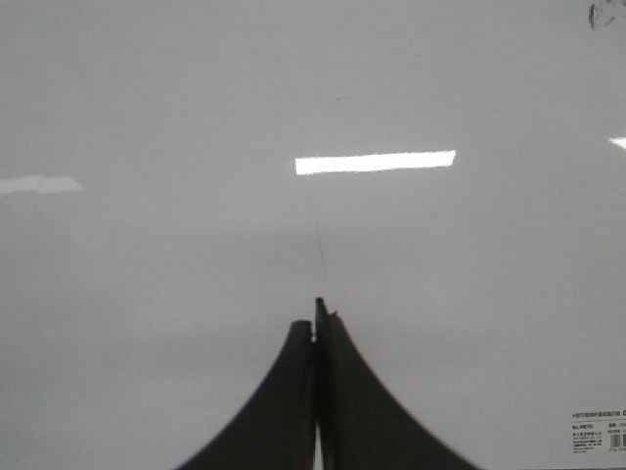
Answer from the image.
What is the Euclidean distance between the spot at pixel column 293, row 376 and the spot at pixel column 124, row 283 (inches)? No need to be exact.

approx. 11 in

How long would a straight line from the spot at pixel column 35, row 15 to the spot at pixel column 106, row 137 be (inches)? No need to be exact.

approx. 4 in

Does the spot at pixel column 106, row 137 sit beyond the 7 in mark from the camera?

yes

